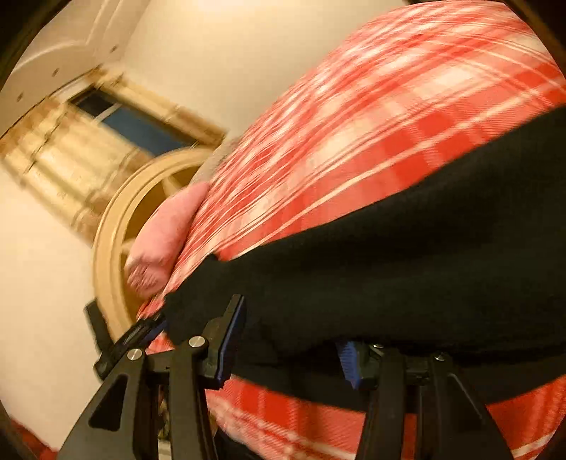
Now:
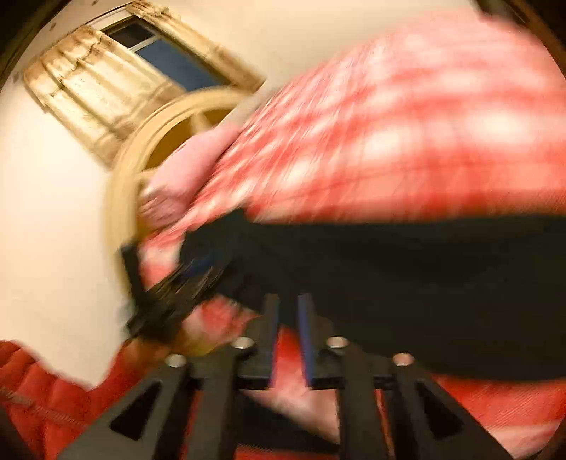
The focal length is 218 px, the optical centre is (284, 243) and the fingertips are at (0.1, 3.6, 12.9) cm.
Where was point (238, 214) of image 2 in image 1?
[211, 259]
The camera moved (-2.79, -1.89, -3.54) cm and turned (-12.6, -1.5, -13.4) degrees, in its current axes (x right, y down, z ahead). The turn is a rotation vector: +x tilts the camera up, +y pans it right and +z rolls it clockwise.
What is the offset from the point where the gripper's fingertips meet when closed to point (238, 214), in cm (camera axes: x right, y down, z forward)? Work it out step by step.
Match in image 1: (211, 259)
Lens distortion: too large to triangulate
Depth ≈ 37.2 cm
Right of the camera ≈ -8.0 cm
Down from the camera ≈ -5.0 cm
Offset = (right, down, depth) - fingertips = (-8.0, -5.0, 37.2) - (0.1, 3.6, 12.9) = (-8.1, -8.6, 24.3) cm
Would the fingertips close on that exact spot? no
